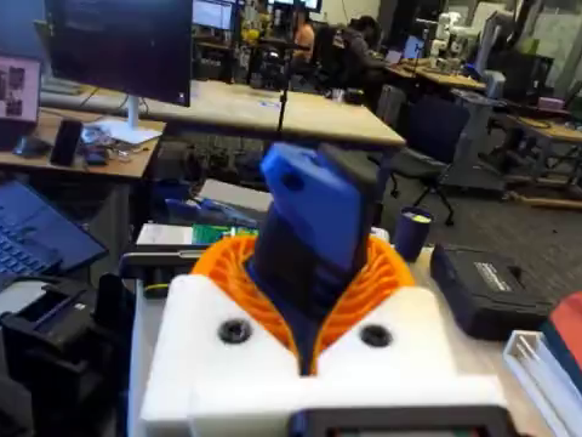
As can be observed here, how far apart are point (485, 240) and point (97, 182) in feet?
9.342

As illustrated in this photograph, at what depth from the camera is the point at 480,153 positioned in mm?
4582

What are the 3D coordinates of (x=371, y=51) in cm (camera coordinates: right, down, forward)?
(104.9, -217.6, 573.1)

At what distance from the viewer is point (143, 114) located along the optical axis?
2065 mm

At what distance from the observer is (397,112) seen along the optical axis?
4742mm

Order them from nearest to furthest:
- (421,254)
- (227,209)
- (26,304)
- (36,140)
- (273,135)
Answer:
(26,304)
(421,254)
(227,209)
(36,140)
(273,135)

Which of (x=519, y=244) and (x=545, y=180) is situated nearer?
(x=519, y=244)

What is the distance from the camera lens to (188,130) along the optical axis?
7.236 feet

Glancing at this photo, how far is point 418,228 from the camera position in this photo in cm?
93.8

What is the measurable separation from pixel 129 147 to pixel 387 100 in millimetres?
3764

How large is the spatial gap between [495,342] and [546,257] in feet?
9.523

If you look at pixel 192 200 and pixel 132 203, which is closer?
pixel 192 200

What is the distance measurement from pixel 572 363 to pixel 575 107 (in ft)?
16.831

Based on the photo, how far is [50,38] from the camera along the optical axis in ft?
5.420

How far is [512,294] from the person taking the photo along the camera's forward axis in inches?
31.24

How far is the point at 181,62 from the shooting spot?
1.516m

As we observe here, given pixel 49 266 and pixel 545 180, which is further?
pixel 545 180

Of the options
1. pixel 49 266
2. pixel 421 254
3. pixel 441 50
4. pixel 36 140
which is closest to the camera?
pixel 49 266

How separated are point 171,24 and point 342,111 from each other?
164.9 cm

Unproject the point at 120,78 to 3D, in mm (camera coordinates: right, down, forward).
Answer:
(-625, -515, 1631)

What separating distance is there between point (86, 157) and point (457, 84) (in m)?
3.784

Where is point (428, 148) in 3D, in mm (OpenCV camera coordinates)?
(1052, -535, 3371)

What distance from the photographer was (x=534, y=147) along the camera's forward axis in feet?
14.676
